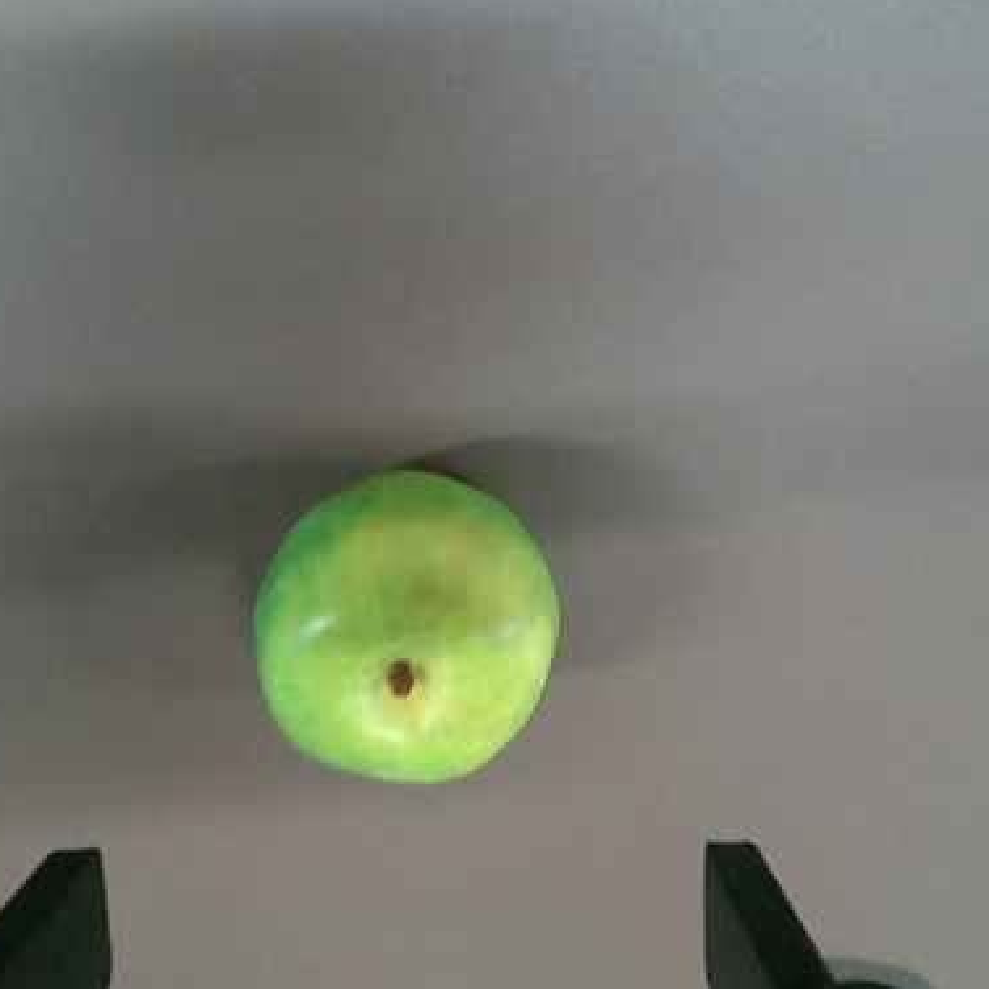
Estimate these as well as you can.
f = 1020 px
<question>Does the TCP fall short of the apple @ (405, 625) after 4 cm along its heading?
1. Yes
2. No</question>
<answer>1</answer>
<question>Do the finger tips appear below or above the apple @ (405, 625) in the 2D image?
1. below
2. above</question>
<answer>1</answer>
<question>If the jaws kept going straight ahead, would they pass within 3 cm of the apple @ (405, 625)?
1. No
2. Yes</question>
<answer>2</answer>
